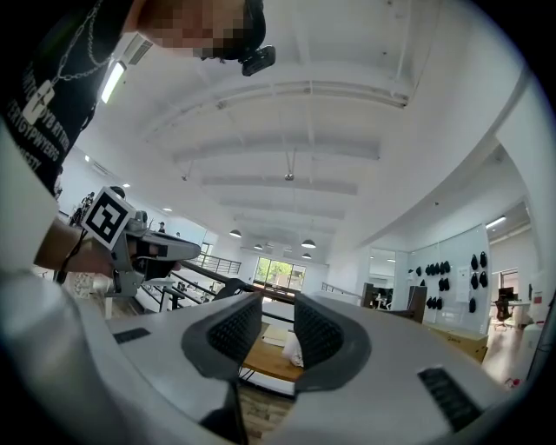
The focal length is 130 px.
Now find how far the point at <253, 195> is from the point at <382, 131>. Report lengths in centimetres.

The segment joining the point at <382, 131> and the point at <253, 195> has a length of 421.8 cm.

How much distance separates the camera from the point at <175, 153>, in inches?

The point at <175, 153> appears at a camera distance of 124.4 in.

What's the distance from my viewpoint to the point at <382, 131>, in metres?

Seen from the camera, the point at <382, 131> lies at a depth of 1.630 m.

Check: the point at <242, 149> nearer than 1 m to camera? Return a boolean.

false

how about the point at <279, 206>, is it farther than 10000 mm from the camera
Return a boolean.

false

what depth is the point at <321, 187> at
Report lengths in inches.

The camera sees the point at <321, 187> at a depth of 139.6 in.

